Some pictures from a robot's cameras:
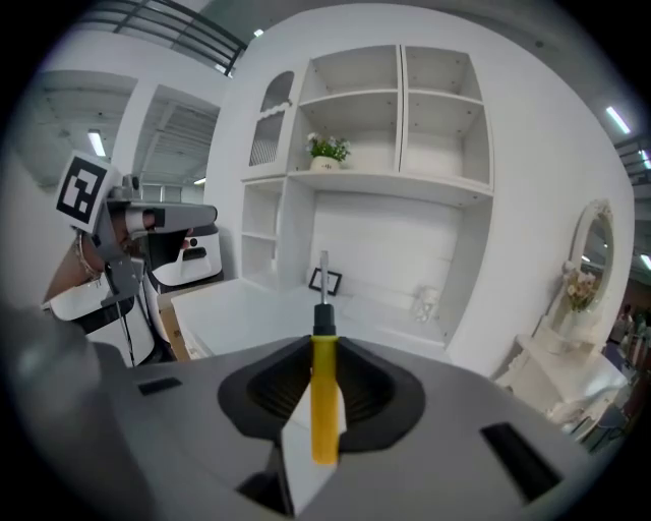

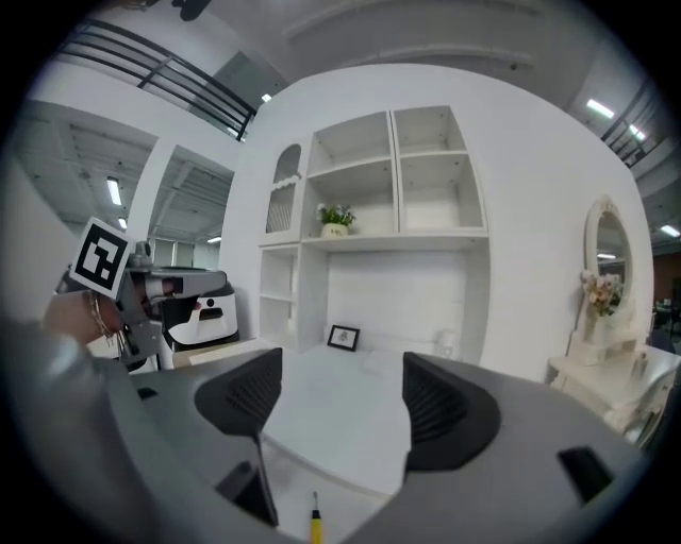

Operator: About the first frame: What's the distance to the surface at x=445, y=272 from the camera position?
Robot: 57.1 cm or so.
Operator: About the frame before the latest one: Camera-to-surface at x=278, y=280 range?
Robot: Estimated at 64.0 cm.
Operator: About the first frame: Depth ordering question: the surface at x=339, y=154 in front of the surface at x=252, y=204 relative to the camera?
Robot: Yes.
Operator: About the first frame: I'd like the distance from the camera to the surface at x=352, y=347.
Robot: 8.8 cm, roughly.
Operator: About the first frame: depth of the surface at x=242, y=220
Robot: Roughly 68.3 cm from the viewpoint.
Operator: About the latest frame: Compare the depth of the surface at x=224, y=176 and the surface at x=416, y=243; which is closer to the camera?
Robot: The surface at x=416, y=243 is the nearer one.
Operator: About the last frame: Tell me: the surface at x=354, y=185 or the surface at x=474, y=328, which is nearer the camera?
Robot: It's the surface at x=474, y=328.
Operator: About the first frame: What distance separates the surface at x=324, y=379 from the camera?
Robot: Looks like 9.5 cm.
